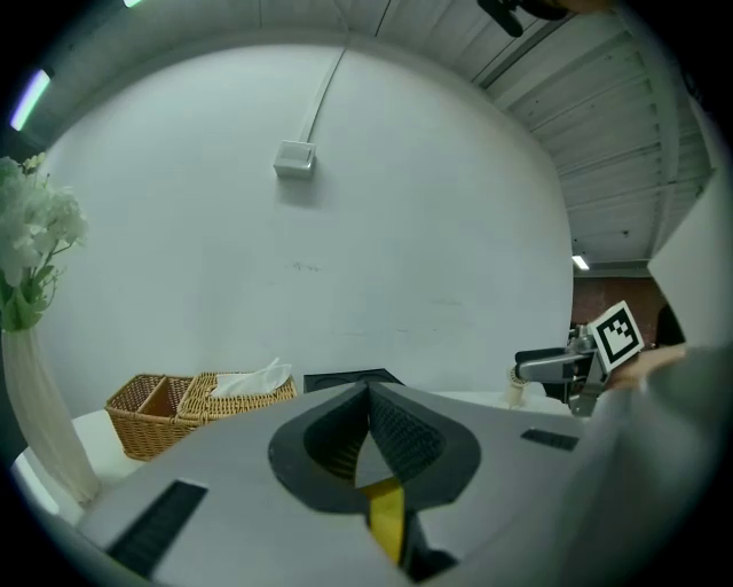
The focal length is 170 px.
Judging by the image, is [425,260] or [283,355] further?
[425,260]

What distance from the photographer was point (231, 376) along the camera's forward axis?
21.4 centimetres

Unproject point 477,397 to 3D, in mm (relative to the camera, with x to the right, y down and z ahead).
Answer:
(335, 311, 428)

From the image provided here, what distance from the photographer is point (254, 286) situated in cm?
36.4

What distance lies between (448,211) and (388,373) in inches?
20.41

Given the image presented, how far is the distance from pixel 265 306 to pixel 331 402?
1.194ft

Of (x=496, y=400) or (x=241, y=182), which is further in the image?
(x=496, y=400)

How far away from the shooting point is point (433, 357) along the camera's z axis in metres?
0.492

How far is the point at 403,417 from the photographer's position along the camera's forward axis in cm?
7.1

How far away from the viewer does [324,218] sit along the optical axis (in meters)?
0.402

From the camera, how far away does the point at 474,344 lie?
541 mm

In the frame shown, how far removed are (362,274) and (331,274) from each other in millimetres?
77

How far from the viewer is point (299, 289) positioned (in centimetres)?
39.1

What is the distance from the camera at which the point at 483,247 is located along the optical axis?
544 millimetres

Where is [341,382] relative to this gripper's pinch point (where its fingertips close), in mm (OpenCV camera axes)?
(-61, 134, 236)

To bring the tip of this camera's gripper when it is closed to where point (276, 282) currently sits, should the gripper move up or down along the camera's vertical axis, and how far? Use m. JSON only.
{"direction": "up", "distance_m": 0.082}

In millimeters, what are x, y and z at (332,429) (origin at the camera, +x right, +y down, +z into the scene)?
(-16, 65, 71)

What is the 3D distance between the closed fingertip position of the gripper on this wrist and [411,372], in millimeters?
420

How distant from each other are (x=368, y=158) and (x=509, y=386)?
0.738 metres

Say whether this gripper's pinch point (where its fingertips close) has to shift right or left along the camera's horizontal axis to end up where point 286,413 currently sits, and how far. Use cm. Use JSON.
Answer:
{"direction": "left", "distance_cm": 4.6}

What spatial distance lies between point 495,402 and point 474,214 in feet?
2.026

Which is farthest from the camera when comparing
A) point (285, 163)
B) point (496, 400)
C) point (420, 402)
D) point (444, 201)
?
point (444, 201)

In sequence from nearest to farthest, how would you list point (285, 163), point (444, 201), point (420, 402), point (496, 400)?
point (420, 402) → point (285, 163) → point (496, 400) → point (444, 201)

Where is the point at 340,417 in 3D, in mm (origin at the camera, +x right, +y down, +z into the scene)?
(-13, 63, 77)

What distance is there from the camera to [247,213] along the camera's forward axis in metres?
0.352

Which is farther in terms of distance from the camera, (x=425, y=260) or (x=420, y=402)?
(x=425, y=260)

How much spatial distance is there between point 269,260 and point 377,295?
0.906ft
